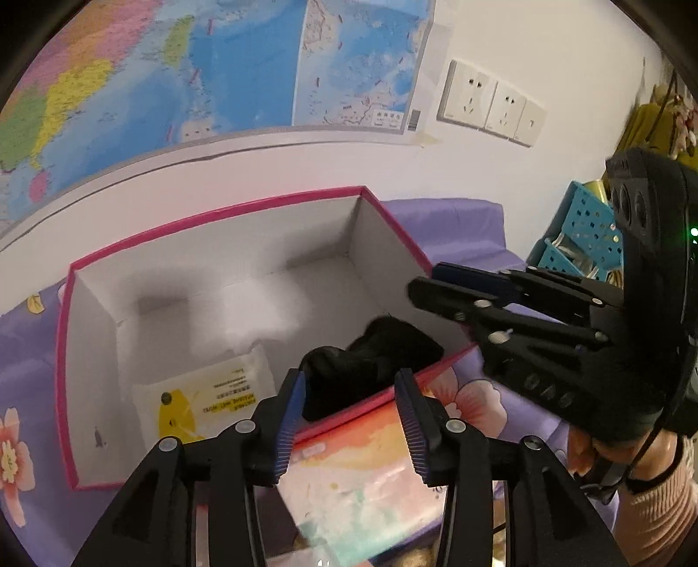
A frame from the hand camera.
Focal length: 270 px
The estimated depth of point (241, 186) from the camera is 23.9cm.
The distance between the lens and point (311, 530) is 11.1cm.
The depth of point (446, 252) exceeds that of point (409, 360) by 21.3cm.
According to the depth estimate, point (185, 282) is 22.4cm from the camera.
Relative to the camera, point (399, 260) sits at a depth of 22.5cm.
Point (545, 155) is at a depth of 37.7cm.
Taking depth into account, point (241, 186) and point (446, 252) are 29.5cm apart.
